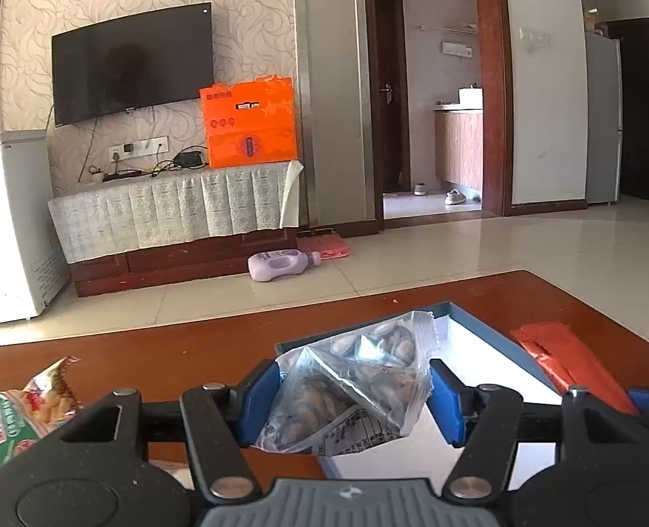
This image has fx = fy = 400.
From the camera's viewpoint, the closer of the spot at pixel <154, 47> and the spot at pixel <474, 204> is the spot at pixel <154, 47>.
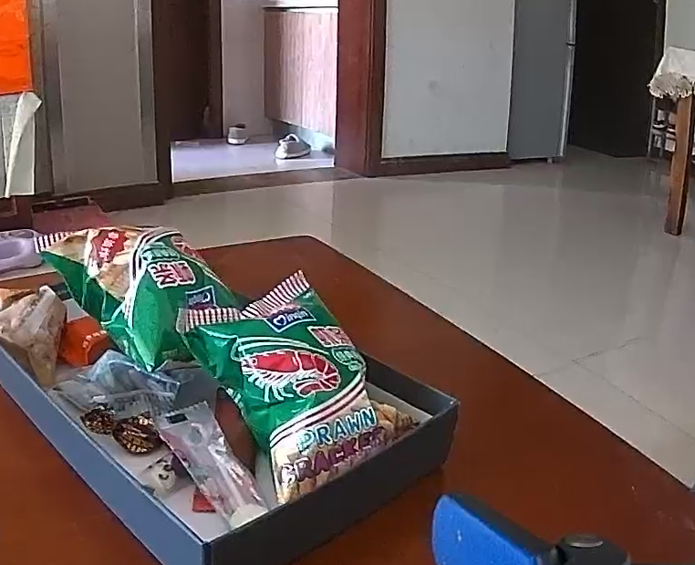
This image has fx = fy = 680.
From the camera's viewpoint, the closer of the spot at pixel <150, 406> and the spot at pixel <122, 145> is the spot at pixel <150, 406>.
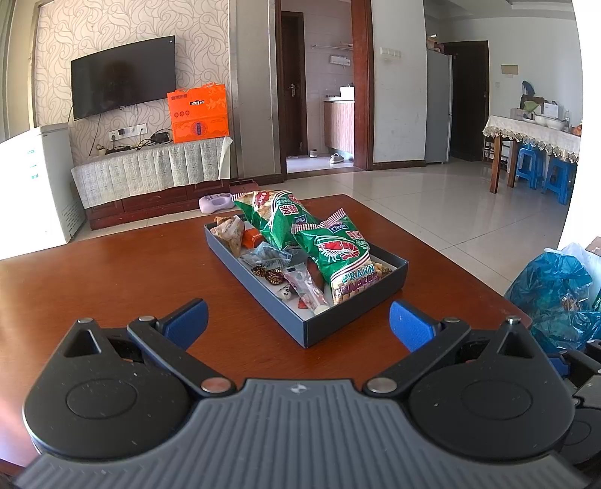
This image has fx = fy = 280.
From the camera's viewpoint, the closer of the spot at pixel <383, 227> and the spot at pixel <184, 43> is the spot at pixel <383, 227>.
